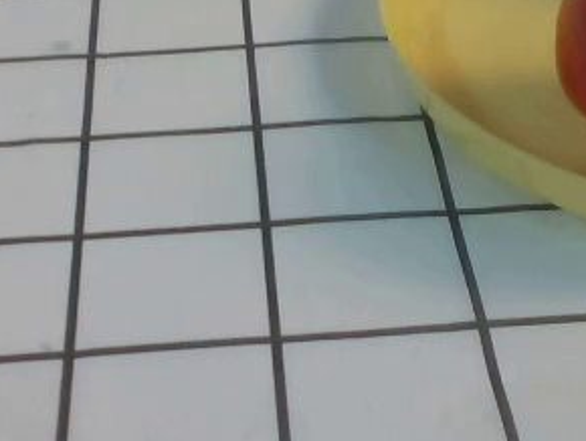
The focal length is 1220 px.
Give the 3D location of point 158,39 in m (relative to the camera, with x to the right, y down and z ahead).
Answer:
(-0.040, -0.054, 0.362)

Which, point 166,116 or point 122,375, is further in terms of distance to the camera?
point 166,116

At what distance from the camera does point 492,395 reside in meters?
0.262

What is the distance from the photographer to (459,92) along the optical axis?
33.4cm

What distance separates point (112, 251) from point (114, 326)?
2.4 centimetres

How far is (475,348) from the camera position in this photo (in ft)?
0.891

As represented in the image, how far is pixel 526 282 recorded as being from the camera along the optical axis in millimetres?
286

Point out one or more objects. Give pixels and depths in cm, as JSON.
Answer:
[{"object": "yellow plate", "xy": [494, 5], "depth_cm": 36.4}]

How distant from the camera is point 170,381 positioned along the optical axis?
0.267 meters

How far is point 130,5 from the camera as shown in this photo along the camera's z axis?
0.376 m

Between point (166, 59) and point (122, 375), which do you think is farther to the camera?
point (166, 59)

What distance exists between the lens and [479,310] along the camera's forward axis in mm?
280

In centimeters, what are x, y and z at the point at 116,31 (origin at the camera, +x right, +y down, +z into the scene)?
(-5.3, -5.7, 36.6)

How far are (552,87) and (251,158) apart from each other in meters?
0.085

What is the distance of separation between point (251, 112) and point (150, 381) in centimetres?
9.6

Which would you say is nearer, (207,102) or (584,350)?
(584,350)

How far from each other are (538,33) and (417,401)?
0.137 metres

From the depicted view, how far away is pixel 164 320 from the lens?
280 millimetres
